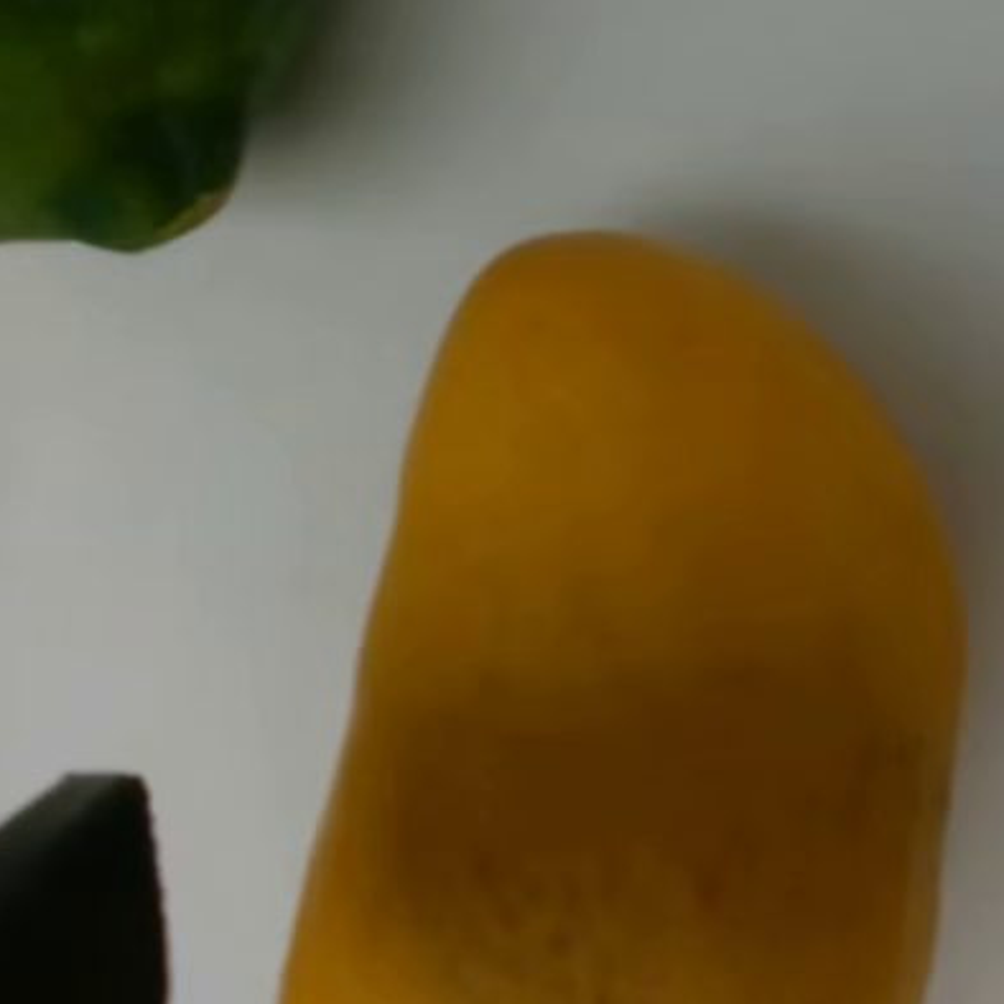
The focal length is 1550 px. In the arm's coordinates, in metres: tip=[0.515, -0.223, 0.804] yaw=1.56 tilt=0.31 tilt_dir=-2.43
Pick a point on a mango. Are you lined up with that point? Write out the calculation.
Mango: at (643, 676)
Going straight down, the gripper lands at: (706, 768)
Error right in the image ≈ -0.005 m
Error up in the image ≈ 0.008 m
Image right, in the arm's axes = (cos(yaw), sin(yaw)) = (cos(1.56), sin(1.56)) = (0.011, 1.000)
Image up, in the arm's axes = (-sin(yaw), cos(yaw)) = (-1.000, 0.011)
Move = error right * image right + error up * image up = -0.005 * (0.011, 1.000) + 0.008 * (-1.000, 0.011) = (-0.008, -0.005) m
Goal = tip + move = (0.515, -0.223) + (-0.008, -0.005) = (0.507, -0.228) m
Distance to move = sqrt((-0.008)^2 + (-0.005)^2) = 0.009 m
Lined up (within 0.02 m)? 0.009 < 0.02, so yes
